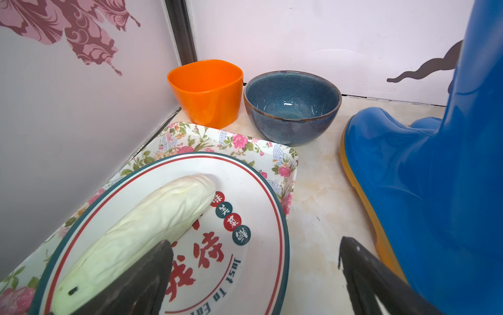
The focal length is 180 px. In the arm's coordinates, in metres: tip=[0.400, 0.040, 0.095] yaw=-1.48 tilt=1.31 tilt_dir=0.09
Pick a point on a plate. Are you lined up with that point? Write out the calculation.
Plate: pixel (229, 272)
Spot straight below the gripper: (253, 285)
Offset right in the picture ≈ -0.020 m
Offset up in the picture ≈ 0.009 m
Picture right, in the arm's axes = (cos(yaw), sin(yaw)) = (cos(-1.48), sin(-1.48)) = (0.091, -0.996)
Picture up, in the arm's axes = (-sin(yaw), cos(yaw)) = (0.996, 0.091)
Move = offset right * picture right + offset up * picture up = -0.020 * (0.091, -0.996) + 0.009 * (0.996, 0.091) = (0.007, 0.021) m
New position = tip + move = (0.400, 0.040) + (0.007, 0.021) = (0.407, 0.061) m
Distance to move = sqrt(0.007^2 + 0.021^2) = 0.022 m
Lined up (within 0.02 m)? 0.022 >= 0.02, so no
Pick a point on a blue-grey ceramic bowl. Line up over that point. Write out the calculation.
Blue-grey ceramic bowl: pixel (292, 101)
Spot straight below the gripper: (253, 285)
Offset right in the picture ≈ 0.069 m
Offset up in the picture ≈ 0.243 m
Picture right, in the arm's axes = (cos(yaw), sin(yaw)) = (cos(-1.48), sin(-1.48)) = (0.091, -0.996)
Picture up, in the arm's axes = (-sin(yaw), cos(yaw)) = (0.996, 0.091)
Move = offset right * picture right + offset up * picture up = 0.069 * (0.091, -0.996) + 0.243 * (0.996, 0.091) = (0.248, -0.047) m
New position = tip + move = (0.400, 0.040) + (0.248, -0.047) = (0.648, -0.007) m
Distance to move = sqrt(0.248^2 + (-0.047)^2) = 0.252 m
Already lined up (within 0.02 m)? 0.252 >= 0.02, so no
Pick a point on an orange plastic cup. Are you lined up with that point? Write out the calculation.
Orange plastic cup: pixel (207, 82)
Spot straight below the gripper: (253, 285)
Offset right in the picture ≈ -0.083 m
Offset up in the picture ≈ 0.281 m
Picture right, in the arm's axes = (cos(yaw), sin(yaw)) = (cos(-1.48), sin(-1.48)) = (0.091, -0.996)
Picture up, in the arm's axes = (-sin(yaw), cos(yaw)) = (0.996, 0.091)
Move = offset right * picture right + offset up * picture up = -0.083 * (0.091, -0.996) + 0.281 * (0.996, 0.091) = (0.272, 0.108) m
New position = tip + move = (0.400, 0.040) + (0.272, 0.108) = (0.672, 0.148) m
Distance to move = sqrt(0.272^2 + 0.108^2) = 0.293 m
Lined up (within 0.02 m)? 0.293 >= 0.02, so no
